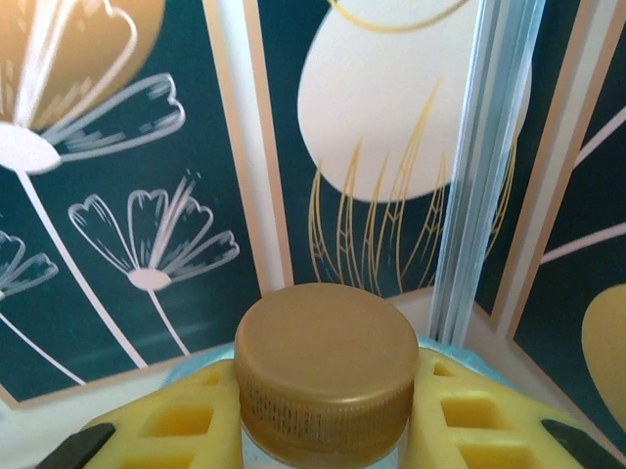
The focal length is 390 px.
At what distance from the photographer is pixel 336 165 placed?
41.1 cm

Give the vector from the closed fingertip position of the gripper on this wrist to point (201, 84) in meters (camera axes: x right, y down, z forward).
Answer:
(-0.097, -0.166, 0.234)

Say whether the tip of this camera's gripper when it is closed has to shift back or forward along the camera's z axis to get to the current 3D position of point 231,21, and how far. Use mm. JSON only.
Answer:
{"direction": "forward", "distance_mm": 215}

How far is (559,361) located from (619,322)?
97 millimetres

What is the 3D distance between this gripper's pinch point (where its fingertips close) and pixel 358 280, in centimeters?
43.1

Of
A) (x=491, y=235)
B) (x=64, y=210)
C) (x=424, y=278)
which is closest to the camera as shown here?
(x=64, y=210)

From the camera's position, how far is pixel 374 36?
1.141 ft

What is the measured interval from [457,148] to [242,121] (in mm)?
249

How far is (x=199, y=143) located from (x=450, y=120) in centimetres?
26.8

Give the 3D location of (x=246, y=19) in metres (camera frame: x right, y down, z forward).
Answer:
(-0.053, -0.178, 0.310)

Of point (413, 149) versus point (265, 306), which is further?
point (413, 149)

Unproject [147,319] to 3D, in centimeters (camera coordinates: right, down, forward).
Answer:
(-19.2, 9.4, 44.7)

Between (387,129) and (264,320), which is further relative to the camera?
(387,129)

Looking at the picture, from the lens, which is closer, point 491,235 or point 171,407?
point 171,407

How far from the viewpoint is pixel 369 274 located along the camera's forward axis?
0.518 metres

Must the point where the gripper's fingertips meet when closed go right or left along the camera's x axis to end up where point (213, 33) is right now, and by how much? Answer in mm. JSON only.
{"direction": "left", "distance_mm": 82}

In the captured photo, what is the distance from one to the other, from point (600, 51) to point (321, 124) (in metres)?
0.236

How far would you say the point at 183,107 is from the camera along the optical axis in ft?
1.093

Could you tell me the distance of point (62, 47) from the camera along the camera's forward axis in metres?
0.284

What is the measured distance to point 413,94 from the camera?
39.1 centimetres

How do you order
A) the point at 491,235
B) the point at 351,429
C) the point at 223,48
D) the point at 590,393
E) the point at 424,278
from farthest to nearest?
1. the point at 424,278
2. the point at 491,235
3. the point at 590,393
4. the point at 223,48
5. the point at 351,429

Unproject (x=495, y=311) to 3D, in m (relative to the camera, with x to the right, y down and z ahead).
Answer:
(0.243, 0.097, 0.512)

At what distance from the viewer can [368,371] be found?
0.240ft

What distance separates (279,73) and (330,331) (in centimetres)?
30.9

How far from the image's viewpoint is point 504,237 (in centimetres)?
46.1

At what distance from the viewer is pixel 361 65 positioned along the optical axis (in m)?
0.360

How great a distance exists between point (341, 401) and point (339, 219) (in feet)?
1.272
